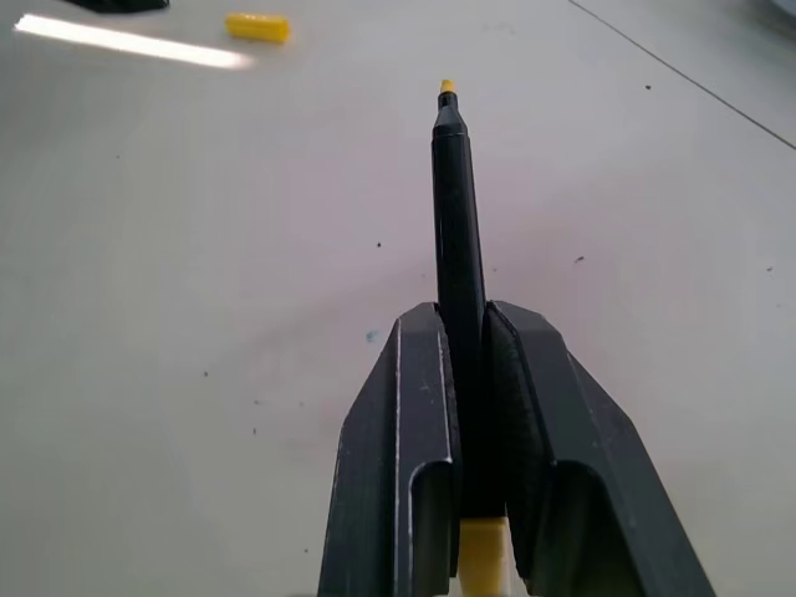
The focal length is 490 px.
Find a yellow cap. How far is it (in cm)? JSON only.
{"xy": [269, 27], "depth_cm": 27.9}
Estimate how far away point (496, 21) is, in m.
0.29
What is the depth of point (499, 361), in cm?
8.1
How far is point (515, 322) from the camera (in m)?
0.08
